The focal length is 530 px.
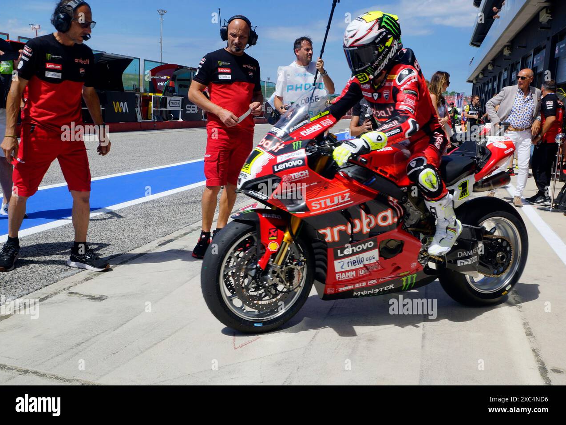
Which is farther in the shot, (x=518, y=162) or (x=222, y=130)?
(x=518, y=162)

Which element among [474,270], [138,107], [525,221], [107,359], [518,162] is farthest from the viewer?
[138,107]

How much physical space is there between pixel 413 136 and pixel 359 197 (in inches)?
29.8

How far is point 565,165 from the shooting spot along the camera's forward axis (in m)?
10.7

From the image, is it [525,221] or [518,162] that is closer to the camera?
[525,221]

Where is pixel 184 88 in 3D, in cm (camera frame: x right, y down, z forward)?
(-508, -640, 2754)

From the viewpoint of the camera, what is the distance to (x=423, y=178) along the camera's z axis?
3437 millimetres

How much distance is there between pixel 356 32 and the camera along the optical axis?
3.40 metres

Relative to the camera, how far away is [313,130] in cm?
329

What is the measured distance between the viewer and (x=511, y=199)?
9.11 metres

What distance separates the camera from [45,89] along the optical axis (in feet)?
14.7

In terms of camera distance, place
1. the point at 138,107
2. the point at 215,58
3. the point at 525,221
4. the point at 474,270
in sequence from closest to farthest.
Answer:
the point at 474,270
the point at 215,58
the point at 525,221
the point at 138,107

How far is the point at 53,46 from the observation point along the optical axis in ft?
14.6

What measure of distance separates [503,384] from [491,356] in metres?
0.35

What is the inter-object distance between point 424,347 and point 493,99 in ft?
23.7

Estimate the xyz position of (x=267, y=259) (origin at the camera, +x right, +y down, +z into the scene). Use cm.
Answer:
(-10, 29, 328)

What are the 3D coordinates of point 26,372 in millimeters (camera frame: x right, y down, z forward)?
(-1392, 868, 2882)

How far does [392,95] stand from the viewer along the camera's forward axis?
3.53 m

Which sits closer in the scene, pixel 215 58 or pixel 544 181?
pixel 215 58

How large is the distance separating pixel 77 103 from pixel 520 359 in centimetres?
407

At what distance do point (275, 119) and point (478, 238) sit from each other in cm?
193

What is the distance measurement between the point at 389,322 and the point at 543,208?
5759 millimetres

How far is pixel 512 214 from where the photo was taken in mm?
4066
